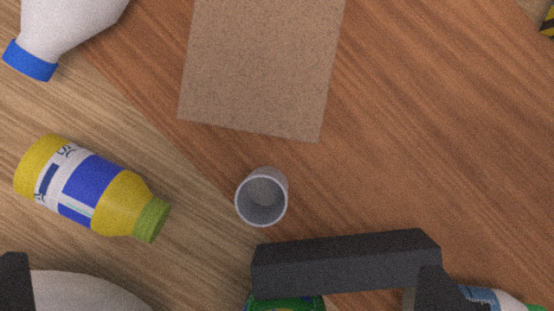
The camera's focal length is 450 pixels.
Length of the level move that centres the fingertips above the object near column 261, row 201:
0.011 meters
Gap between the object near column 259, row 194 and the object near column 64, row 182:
0.051 meters
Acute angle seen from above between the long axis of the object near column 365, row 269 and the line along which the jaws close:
9°
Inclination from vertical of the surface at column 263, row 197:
90°
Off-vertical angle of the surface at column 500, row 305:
38°
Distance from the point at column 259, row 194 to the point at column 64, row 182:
0.128 meters
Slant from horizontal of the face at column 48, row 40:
45°
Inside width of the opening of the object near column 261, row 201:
0.029 meters
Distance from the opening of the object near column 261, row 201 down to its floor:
0.051 meters
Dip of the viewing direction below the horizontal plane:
84°
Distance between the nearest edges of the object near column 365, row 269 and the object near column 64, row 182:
0.066 meters
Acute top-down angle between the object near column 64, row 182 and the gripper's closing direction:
24°
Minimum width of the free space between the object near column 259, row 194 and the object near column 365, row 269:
0.026 meters
